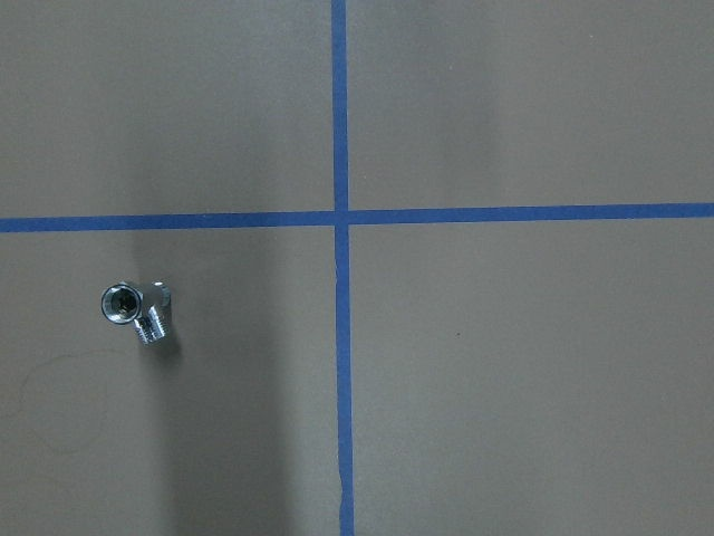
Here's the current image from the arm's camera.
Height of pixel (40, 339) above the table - 0 in
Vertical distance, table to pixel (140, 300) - 2 in
